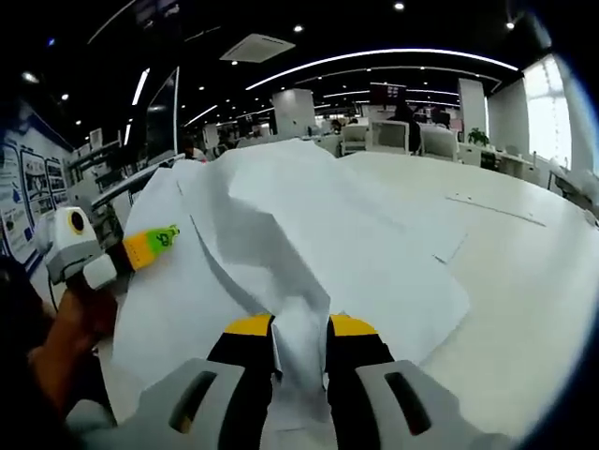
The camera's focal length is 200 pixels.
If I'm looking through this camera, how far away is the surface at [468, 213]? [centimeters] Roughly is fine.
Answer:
26 centimeters
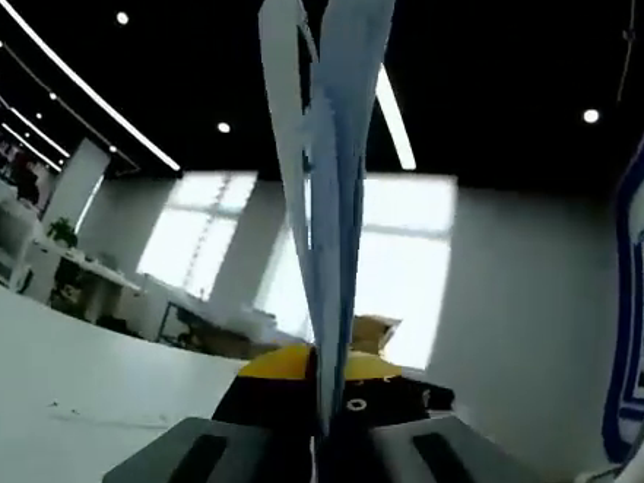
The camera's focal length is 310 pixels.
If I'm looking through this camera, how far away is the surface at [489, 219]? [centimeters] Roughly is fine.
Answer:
244 centimeters
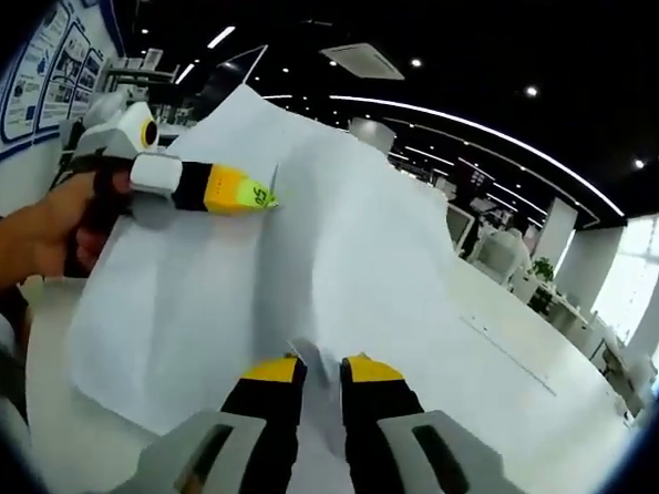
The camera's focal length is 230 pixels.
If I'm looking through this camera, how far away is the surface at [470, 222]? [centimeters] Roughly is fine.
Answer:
182 centimeters
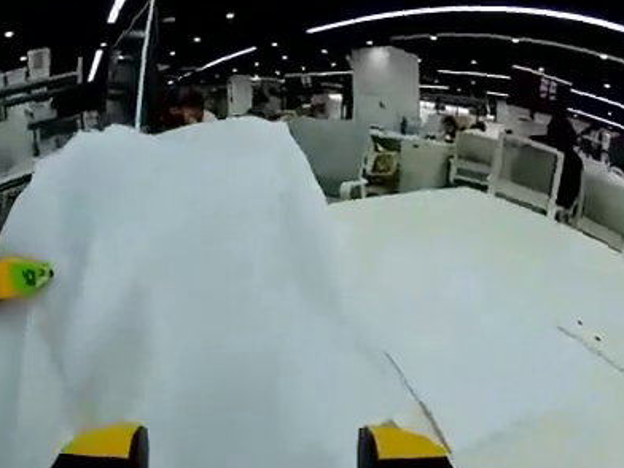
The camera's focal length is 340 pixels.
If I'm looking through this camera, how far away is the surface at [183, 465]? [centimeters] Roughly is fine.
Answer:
14 centimeters
